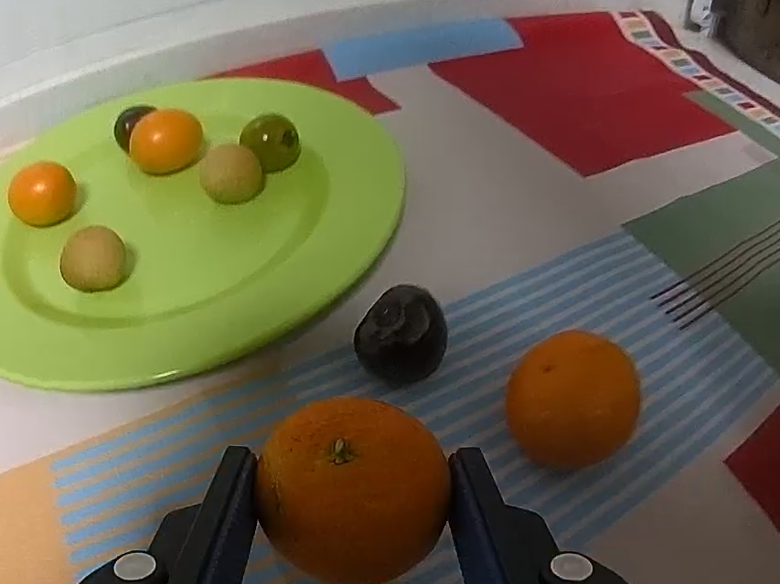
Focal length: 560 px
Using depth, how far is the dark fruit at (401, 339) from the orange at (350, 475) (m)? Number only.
0.07

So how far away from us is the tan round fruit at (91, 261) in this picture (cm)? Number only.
20

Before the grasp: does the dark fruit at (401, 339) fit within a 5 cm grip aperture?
yes

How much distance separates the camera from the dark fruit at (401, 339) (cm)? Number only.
17

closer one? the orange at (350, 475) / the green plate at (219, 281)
orange

